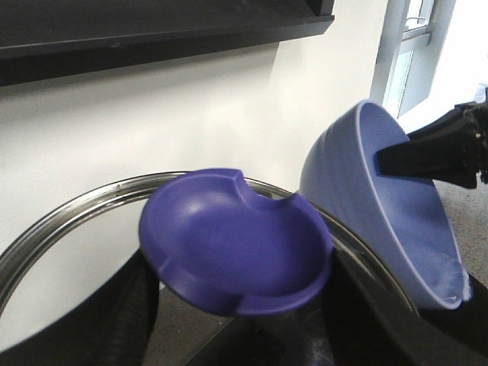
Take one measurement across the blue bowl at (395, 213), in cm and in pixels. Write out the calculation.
Physical span ≈ 13.9 cm
Edge pixels: (324, 133), (466, 271)
Apparent span = √((466 - 324)² + (271 - 133)²) = 198 px
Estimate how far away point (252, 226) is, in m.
0.121
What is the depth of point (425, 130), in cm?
31.4
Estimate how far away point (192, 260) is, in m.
0.106
